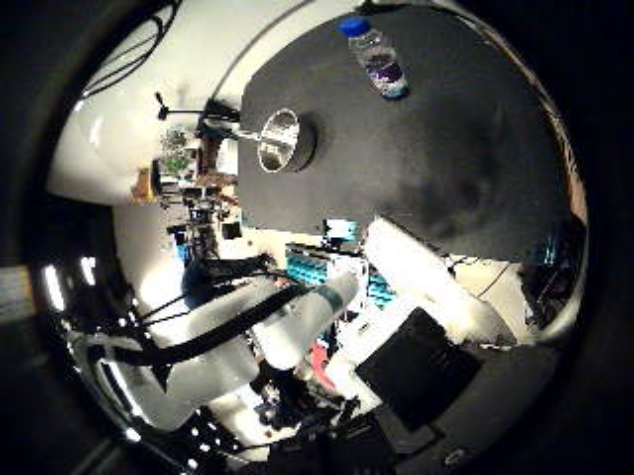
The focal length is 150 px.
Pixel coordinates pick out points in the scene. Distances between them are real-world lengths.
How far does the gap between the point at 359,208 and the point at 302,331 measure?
0.940ft

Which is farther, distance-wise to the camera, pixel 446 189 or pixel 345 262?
pixel 345 262

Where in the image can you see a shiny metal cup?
(280,139)

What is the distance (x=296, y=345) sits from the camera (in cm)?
23.2

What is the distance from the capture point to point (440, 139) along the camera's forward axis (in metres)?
0.208

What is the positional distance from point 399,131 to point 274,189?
0.430 m

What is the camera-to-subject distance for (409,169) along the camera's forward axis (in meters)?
0.262

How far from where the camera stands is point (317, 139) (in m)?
0.386

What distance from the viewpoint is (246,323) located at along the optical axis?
0.664 ft

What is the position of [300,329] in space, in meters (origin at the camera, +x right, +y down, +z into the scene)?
(-0.030, 0.177, 0.254)

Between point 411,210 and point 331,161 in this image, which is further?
point 331,161

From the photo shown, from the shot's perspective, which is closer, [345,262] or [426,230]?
[426,230]

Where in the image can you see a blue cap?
(353, 28)

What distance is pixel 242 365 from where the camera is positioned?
0.586 ft

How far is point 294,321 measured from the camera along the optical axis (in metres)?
0.260

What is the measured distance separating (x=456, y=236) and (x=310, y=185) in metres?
0.377

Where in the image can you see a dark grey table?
(446,149)

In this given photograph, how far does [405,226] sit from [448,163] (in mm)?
155

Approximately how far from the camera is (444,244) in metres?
0.238

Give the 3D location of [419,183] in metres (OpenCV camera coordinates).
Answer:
(0.200, -0.100, 0.255)
